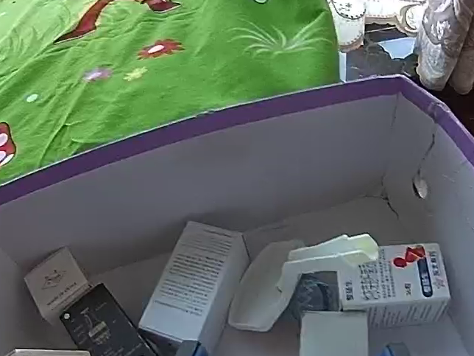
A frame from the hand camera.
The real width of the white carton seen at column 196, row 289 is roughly 1.9 in.
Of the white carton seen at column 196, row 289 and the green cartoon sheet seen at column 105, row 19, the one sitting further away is the green cartoon sheet.
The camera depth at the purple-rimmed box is 12.4 in.
